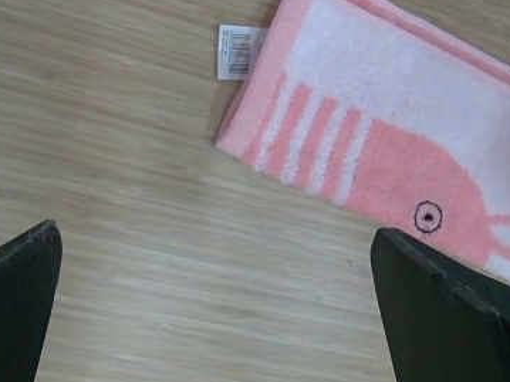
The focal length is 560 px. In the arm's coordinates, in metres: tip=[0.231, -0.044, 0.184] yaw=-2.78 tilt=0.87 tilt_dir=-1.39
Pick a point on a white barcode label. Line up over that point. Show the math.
White barcode label: at (240, 43)
Where the gripper would land: (161, 191)
Gap right in the image ≈ 0.045 m
Gap up in the image ≈ 0.086 m
Image right, in the arm's axes = (cos(yaw), sin(yaw)) = (cos(-2.78), sin(-2.78)) = (-0.935, -0.354)
Image up, in the arm's axes = (-sin(yaw), cos(yaw)) = (0.354, -0.935)
Move = gap right × image right + gap up × image up = 0.045 × (-0.935, -0.354) + 0.086 × (0.354, -0.935) = (-0.012, -0.096) m
Goal = tip + move = (0.231, -0.044) + (-0.012, -0.096) = (0.219, -0.140) m
Distance to move = √((-0.012)² + (-0.096)²) = 0.097 m
Lined up before moving (within 0.02 m)? 0.097 ≥ 0.02, so no
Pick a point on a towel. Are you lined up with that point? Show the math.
Towel: at (367, 108)
Where the gripper would land: (161, 191)
Gap right in the image ≈ 0.124 m
Gap up in the image ≈ 0.050 m
Image right, in the arm's axes = (cos(yaw), sin(yaw)) = (cos(-2.78), sin(-2.78)) = (-0.935, -0.354)
Image up, in the arm's axes = (-sin(yaw), cos(yaw)) = (0.354, -0.935)
Move = gap right × image right + gap up × image up = 0.124 × (-0.935, -0.354) + 0.050 × (0.354, -0.935) = (-0.098, -0.091) m
Goal = tip + move = (0.231, -0.044) + (-0.098, -0.091) = (0.133, -0.135) m
Distance to move = √((-0.098)² + (-0.091)²) = 0.134 m
Lined up (within 0.02 m)? 0.134 ≥ 0.02, so no
